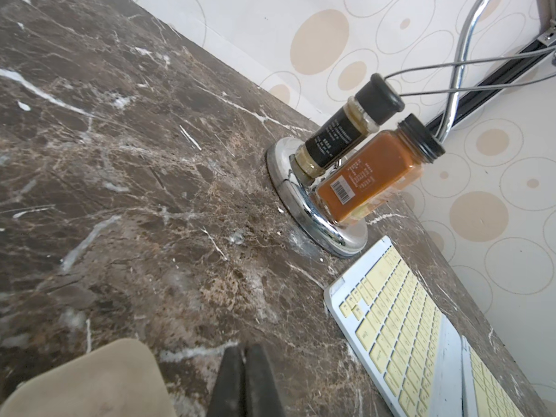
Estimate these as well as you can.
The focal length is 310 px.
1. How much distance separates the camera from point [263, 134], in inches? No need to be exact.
about 15 inches
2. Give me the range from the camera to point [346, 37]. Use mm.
about 523 millimeters
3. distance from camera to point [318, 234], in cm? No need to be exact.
about 30 centimeters
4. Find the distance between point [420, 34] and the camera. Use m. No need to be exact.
about 0.58 meters
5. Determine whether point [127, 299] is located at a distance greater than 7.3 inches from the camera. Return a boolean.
false
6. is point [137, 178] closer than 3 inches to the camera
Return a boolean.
false
